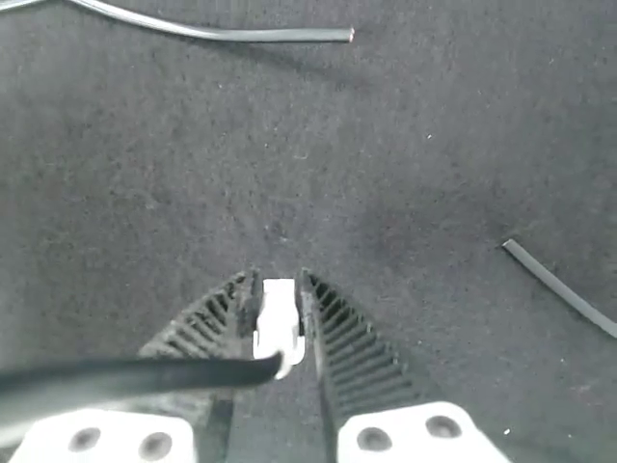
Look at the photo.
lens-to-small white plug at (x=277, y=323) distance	4.6 inches
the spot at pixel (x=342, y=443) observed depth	2.9 inches
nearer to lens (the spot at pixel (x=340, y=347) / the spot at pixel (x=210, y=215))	the spot at pixel (x=340, y=347)
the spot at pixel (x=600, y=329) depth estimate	7.1 inches
